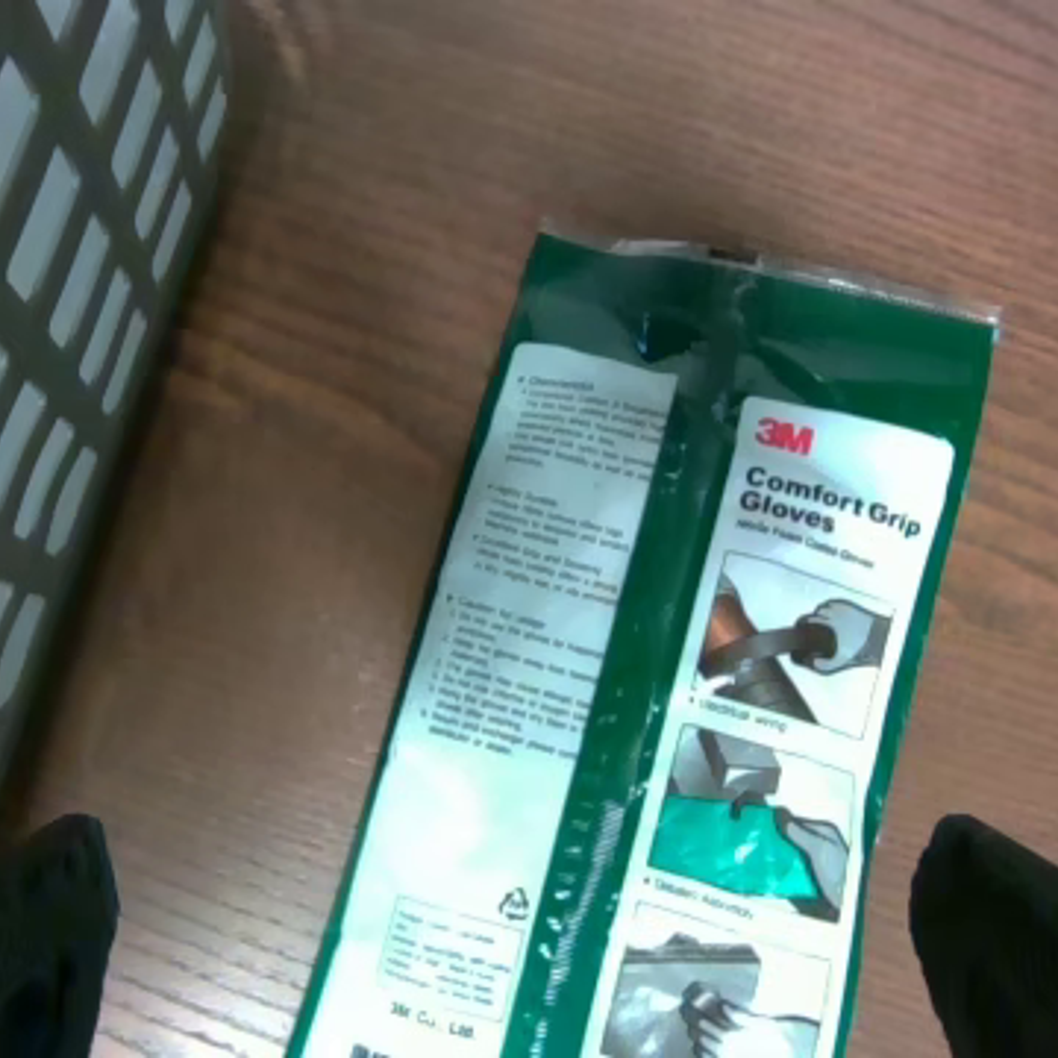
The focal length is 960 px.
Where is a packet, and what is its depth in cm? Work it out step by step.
Pixel: (612, 853)
Edge pixels: (422, 632), (901, 736)
Size in the image = √((901 - 422)² + (736 - 632)²) = 490 px
Actual size ≈ 13.3 cm
Distance from the camera = focal length · actual size / size in the image = 960 · 13.3 / 490 = 26.1 cm
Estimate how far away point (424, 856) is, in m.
0.25
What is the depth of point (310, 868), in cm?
25.8
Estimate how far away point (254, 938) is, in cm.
25.3
